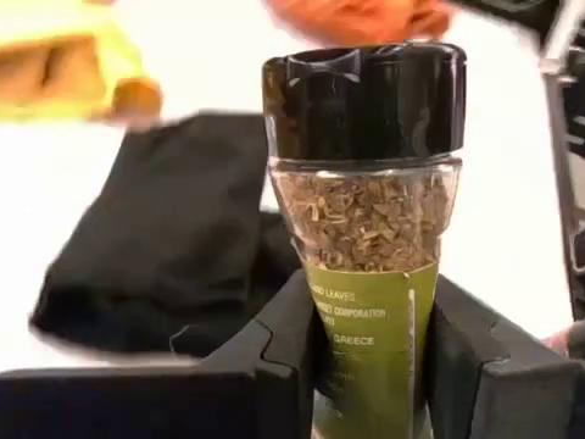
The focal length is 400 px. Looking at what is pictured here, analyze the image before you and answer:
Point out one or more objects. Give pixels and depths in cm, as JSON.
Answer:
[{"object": "dark-lidded herb jar", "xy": [365, 244], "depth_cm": 7.1}]

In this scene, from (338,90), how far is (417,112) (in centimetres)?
1.4

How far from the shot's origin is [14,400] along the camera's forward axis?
0.036 meters

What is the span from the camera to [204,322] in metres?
0.245

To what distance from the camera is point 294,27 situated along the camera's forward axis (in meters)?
0.495

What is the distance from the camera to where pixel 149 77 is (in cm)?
35.4

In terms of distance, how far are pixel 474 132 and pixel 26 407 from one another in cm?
48.2

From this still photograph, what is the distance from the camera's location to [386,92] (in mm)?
63

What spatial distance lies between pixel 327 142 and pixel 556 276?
0.375m

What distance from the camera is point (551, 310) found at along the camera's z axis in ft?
1.071

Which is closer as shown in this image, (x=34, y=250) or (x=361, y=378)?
(x=361, y=378)

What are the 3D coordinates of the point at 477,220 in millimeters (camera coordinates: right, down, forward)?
(180, 1, 370)

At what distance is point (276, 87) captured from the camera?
0.071 m

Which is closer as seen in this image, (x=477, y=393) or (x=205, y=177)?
(x=477, y=393)

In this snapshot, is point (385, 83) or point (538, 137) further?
point (538, 137)

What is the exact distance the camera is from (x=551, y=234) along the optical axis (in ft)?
1.224

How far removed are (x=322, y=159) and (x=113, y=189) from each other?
10.55 inches

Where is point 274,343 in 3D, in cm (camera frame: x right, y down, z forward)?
(-0.3, 2.1, 6.6)
